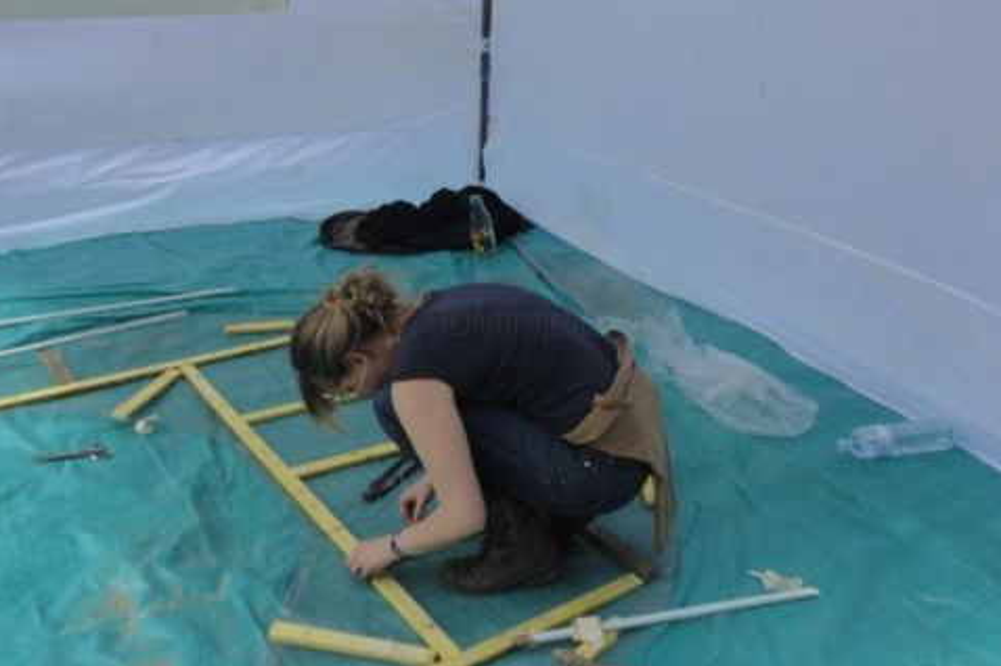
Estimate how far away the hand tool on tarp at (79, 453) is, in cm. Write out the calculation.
Endpoints: (37, 456), (111, 451)
Real size ≈ 20.4 cm
Size in pixels = √((111 − 37)² + (456 − 451)²) = 74 px
Focal length ≈ 1110 px
Distance = focal length × real size ÷ size in pixels = 1110 × 20.4 ÷ 74 = 306.0 cm
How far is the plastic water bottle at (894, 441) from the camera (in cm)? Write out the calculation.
Endpoints: (836, 446), (951, 433)
Real size ≈ 34.0 cm
Size in pixels = √((951 − 836)² + (446 − 433)²) = 116 px
Distance = focal length × real size ÷ size in pixels = 1110 × 34.0 ÷ 116 = 325.3 cm
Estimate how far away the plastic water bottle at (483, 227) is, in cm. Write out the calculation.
Endpoints: (475, 193), (486, 253)
Real size ≈ 26.5 cm
Size in pixels = √((486 − 475)² + (253 − 193)²) = 61 px
Distance = focal length × real size ÷ size in pixels = 1110 × 26.5 ÷ 61 = 482.2 cm
